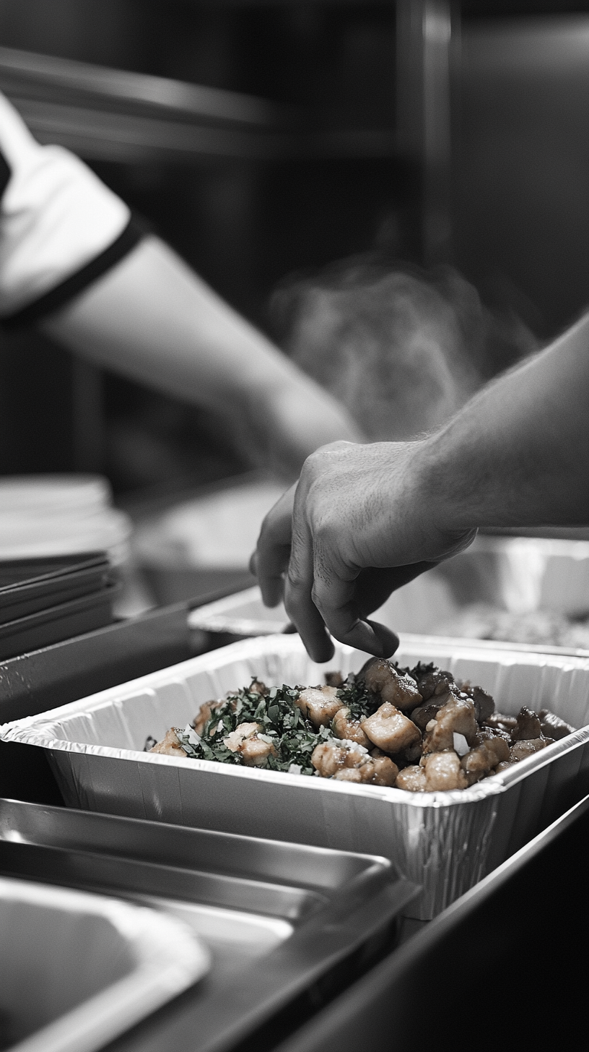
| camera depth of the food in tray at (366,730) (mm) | 1091 |
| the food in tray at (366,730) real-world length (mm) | 260 |
